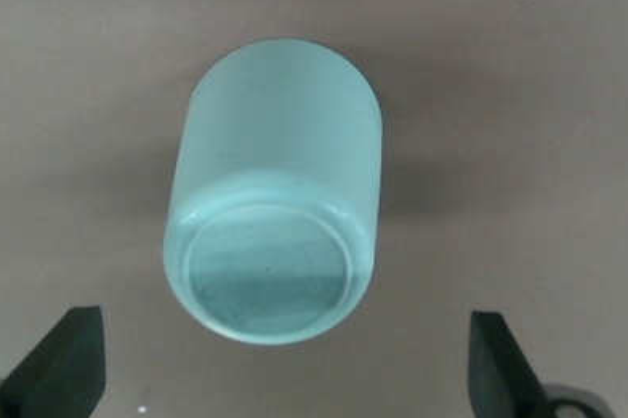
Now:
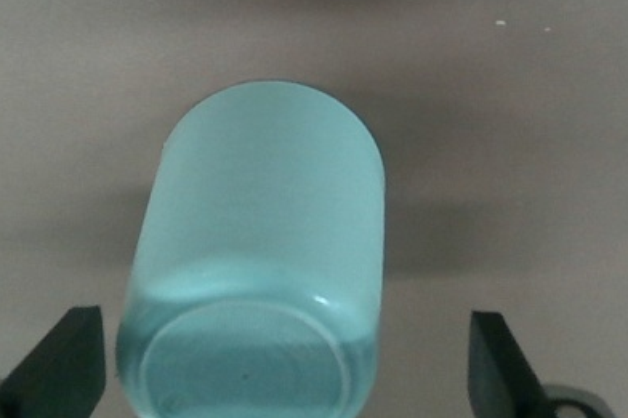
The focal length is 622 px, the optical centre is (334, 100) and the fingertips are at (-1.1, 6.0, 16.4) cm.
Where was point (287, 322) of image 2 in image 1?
[302, 223]
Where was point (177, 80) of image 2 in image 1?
[203, 38]
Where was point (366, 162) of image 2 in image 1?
[365, 109]
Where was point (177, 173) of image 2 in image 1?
[204, 114]
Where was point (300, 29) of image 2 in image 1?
out of view
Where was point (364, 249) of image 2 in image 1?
[363, 175]
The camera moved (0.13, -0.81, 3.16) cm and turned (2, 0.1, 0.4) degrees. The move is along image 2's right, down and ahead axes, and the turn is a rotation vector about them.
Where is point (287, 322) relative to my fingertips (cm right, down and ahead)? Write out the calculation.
In image 1: (302, 223)
Lens distortion: small
With the camera's turn undone = (302, 223) rotated by (-2, -0.1, -0.4) degrees = (302, 246)
Disparity in y = 246 - 322 = -76 px
Pixels from centre = 246 - 100 = 146 px
Depth = (focal length · move down - pixels from centre · move ahead) / disparity = (622 · (-0.81) - 146 · 3.16) / (-76) = (-503.82 - 461.36) / (-76) = -965.18 / (-76) = 12.7 cm
Right of the camera = (x - centre x) · depth / focal length = (287 - 334) · 12.7 / 622 = -1.0 cm
Down from the camera = (y - centre y) · depth / focal length = (322 - 100) · 12.7 / 622 = 4.5 cm
From the fingertips = (right, down, depth) - fingertips = (-1.0, 4.5, 12.7) - (-1.1, 6.0, 16.4) = (0.1, -1.5, -3.7) cm
Between the fingers? no
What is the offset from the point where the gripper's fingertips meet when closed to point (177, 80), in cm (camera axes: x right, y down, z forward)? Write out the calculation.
In image 1: (203, 38)
Lens distortion: small
With the camera's turn undone = (203, 38) rotated by (-2, -0.1, -0.4) degrees = (202, 61)
Disparity in x = 202 - 177 = 25 px
Pixels from centre = 202 - 334 = -132 px
Depth = (focal length · move right - pixels from centre · move ahead) / disparity = (622 · 0.13 - (-132) · 3.16) / 25 = (80.86 - (-417.12)) / 25 = 497.98 / 25 = 19.9 cm
Right of the camera = (x - centre x) · depth / focal length = (177 - 334) · 19.9 / 622 = -5.0 cm
Down from the camera = (y - centre y) · depth / focal length = (80 - 100) · 19.9 / 622 = -0.6 cm
From the fingertips = (right, down, depth) - fingertips = (-5.0, -0.6, 19.9) - (-1.1, 6.0, 16.4) = (-3.9, -6.6, 3.5) cm
Between the fingers? no
